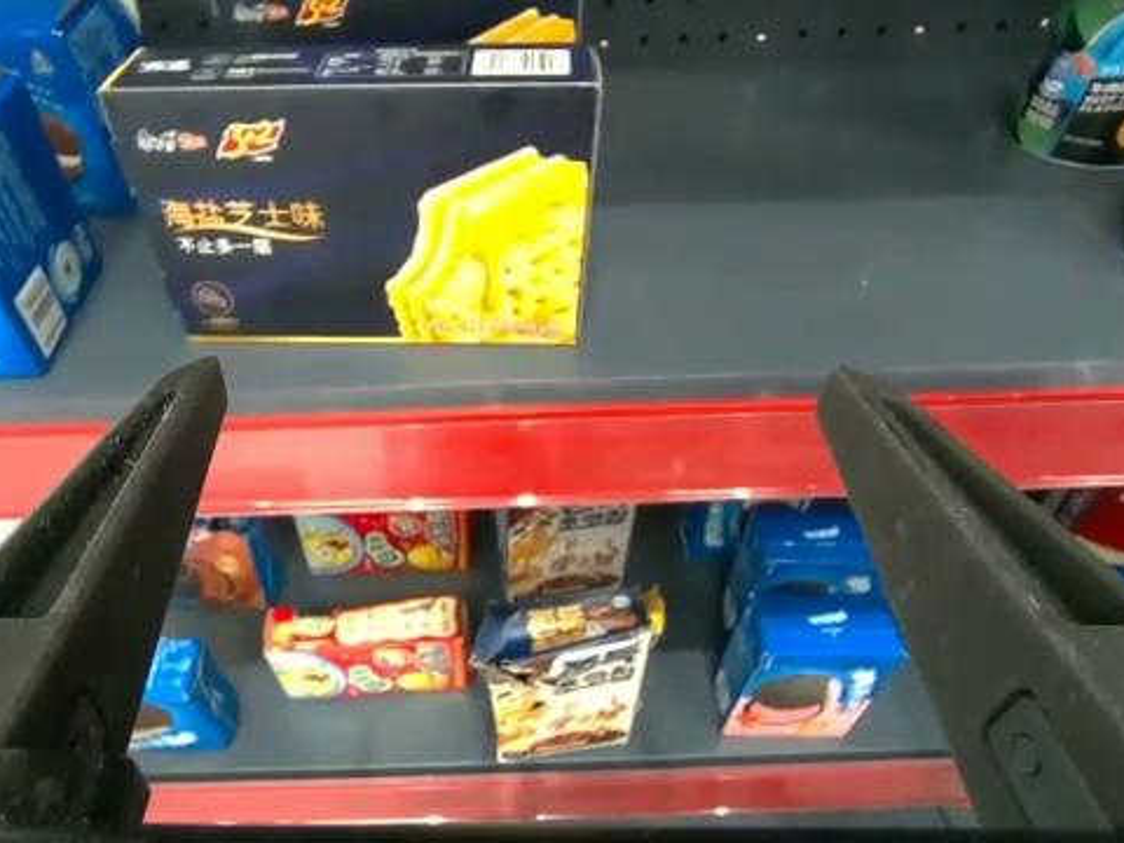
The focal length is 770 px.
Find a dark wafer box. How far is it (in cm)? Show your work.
Position in the image: (357, 193)
Opposite edges: (134, 193), (591, 193)
Size in the image = 591 − 134 = 457 px
Real size ≈ 14.6 cm
Distance = focal length × real size ÷ size in the image = 770 × 14.6 ÷ 457 = 24.6 cm
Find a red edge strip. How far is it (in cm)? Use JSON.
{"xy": [485, 450], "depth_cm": 27.0}
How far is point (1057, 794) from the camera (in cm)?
7.5
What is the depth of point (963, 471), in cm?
9.9
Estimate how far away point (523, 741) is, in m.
0.52
